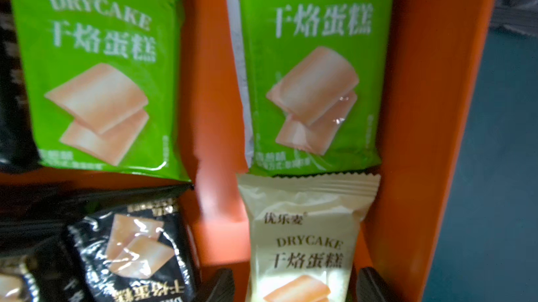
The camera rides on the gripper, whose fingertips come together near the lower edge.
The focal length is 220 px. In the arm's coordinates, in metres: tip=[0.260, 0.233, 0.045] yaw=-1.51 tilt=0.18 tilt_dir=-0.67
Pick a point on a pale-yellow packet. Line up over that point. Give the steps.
Pale-yellow packet: pixel (301, 254)
Where the gripper would land: (297, 281)
Offset right in the image ≈ 0.002 m
Offset up in the image ≈ 0.013 m
Image right, in the arm's axes = (cos(yaw), sin(yaw)) = (cos(-1.51), sin(-1.51)) = (0.061, -0.998)
Image up, in the arm's axes = (-sin(yaw), cos(yaw)) = (0.998, 0.061)
Move = offset right × image right + offset up × image up = 0.002 × (0.061, -0.998) + 0.013 × (0.998, 0.061) = (0.013, -0.001) m
New position = tip + move = (0.260, 0.233) + (0.013, -0.001) = (0.273, 0.232) m
Length of the move = √(0.013² + (-0.001)²) = 0.013 m
Lined up already (within 0.02 m)? 0.013 < 0.02, so yes
